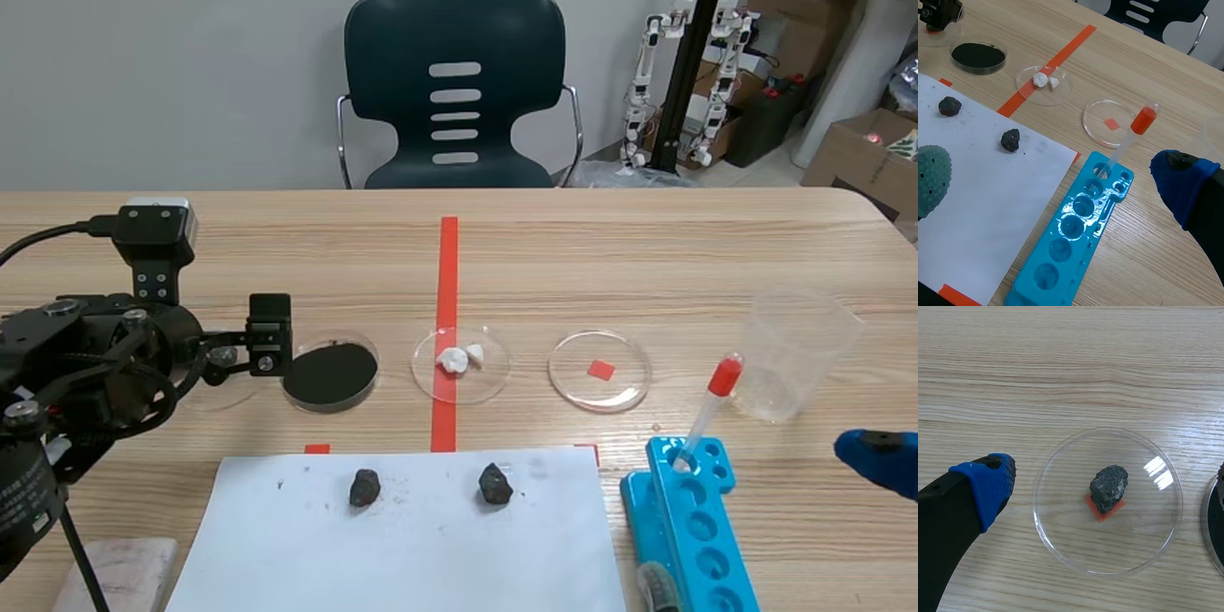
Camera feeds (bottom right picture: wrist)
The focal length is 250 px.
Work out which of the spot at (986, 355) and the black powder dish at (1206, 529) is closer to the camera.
The black powder dish at (1206, 529).

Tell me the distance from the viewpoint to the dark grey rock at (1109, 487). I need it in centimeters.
The camera is 14.9cm from the dark grey rock at (1109, 487).

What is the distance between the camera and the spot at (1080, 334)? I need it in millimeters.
Approximately 202mm.

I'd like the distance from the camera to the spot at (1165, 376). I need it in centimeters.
About 18.1cm from the camera.

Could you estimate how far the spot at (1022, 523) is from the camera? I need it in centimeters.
16.6cm from the camera.

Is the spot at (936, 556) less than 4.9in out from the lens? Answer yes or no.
Yes

